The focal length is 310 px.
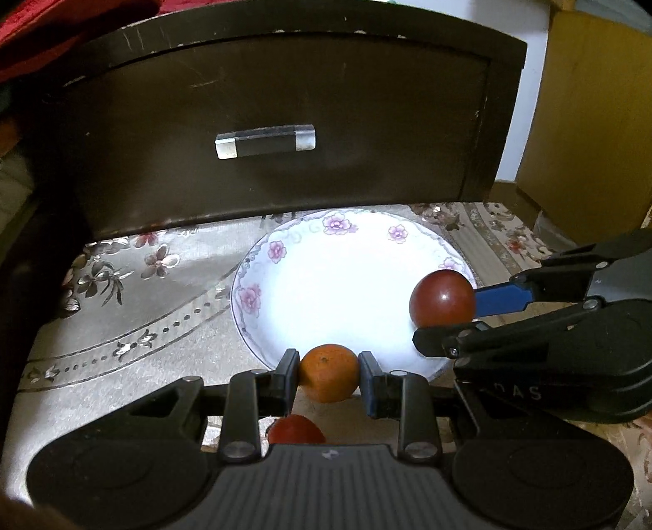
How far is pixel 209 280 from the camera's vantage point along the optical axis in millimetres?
266

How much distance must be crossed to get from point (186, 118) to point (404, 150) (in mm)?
219

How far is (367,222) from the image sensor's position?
11.29 inches

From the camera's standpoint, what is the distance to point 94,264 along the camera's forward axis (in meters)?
0.27

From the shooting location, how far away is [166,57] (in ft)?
0.65

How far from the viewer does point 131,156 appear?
251mm

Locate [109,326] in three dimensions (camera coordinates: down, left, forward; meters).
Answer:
(0.051, 0.192, 0.222)

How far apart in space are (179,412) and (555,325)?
0.12 meters

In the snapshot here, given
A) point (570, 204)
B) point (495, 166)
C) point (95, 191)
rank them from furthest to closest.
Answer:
point (570, 204) > point (495, 166) > point (95, 191)

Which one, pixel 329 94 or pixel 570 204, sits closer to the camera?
pixel 329 94

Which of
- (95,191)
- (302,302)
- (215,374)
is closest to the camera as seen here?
(215,374)

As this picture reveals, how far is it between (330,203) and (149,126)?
0.21m

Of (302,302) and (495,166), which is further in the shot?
(495,166)

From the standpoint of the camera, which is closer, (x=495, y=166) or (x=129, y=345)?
(x=129, y=345)

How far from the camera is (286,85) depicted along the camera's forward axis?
24.2 centimetres

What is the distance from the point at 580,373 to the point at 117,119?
1.167 ft

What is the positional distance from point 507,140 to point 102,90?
91.8 cm

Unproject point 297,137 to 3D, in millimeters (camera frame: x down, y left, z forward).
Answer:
(-114, 25, 260)

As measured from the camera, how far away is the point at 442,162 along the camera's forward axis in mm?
319

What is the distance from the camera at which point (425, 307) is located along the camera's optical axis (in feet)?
0.57

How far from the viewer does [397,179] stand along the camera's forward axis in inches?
12.84

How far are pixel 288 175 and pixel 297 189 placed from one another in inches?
0.74

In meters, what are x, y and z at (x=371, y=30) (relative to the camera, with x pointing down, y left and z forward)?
(-0.206, -0.039, 0.213)
